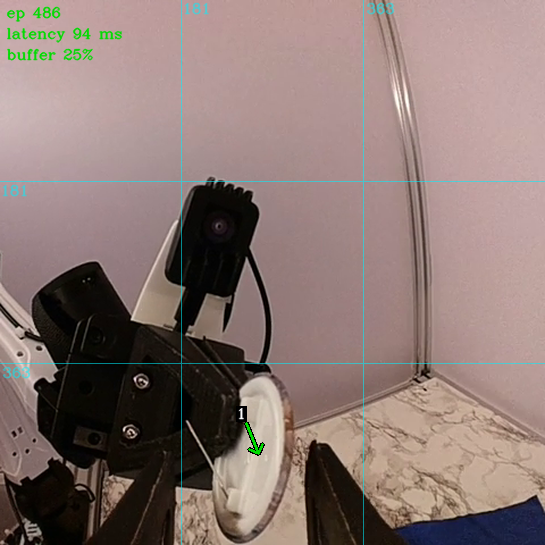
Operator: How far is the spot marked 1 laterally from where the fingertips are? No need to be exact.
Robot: Right: 5 millimetres
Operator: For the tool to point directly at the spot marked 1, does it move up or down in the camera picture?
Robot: Up
